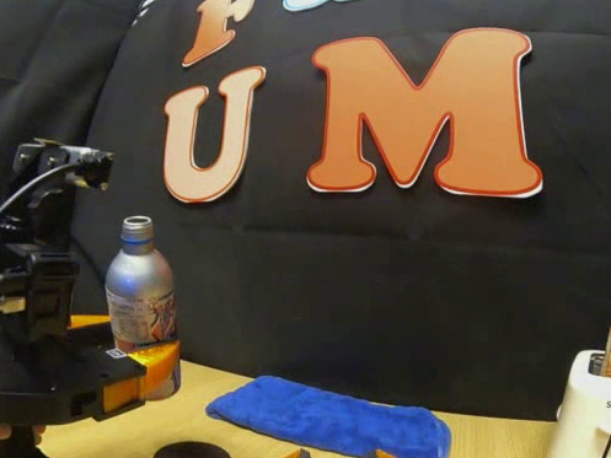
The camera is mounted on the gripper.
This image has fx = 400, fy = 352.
Looking through the camera, pixel (x=309, y=123) is about 0.67m away.
The distance separating pixel (x=309, y=123) and pixel (x=529, y=179) is roughly 0.38m.
Between pixel (x=547, y=113) and pixel (x=298, y=210), the object deeper in the scene is pixel (x=298, y=210).
Pixel (x=460, y=112) appears at a camera distance of 0.51m.
Pixel (x=529, y=179) sits 0.45m from the camera.
The camera's distance to pixel (x=492, y=415) is greater than its distance to pixel (x=427, y=445) by 0.09m.
Between pixel (x=298, y=210) and pixel (x=492, y=415), the distance is 0.49m.
